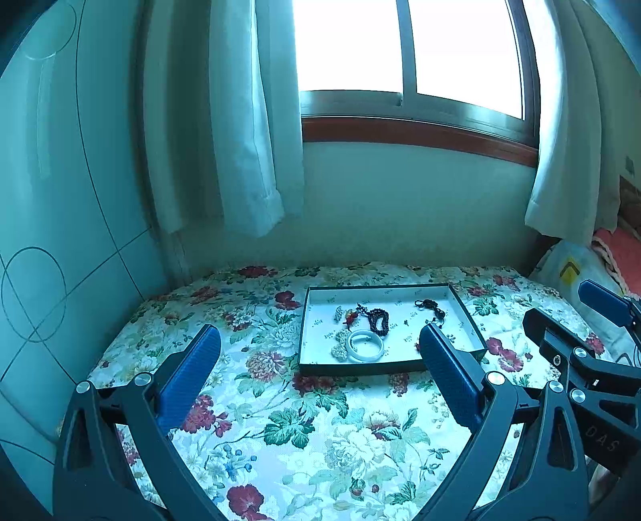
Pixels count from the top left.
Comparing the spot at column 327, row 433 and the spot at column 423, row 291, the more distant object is the spot at column 423, row 291.
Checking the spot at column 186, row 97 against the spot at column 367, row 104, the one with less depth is the spot at column 186, row 97.
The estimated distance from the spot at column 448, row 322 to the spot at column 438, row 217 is 37 centimetres.
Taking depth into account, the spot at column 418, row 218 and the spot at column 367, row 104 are 40 centimetres apart.
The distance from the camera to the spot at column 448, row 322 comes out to 45 centimetres.
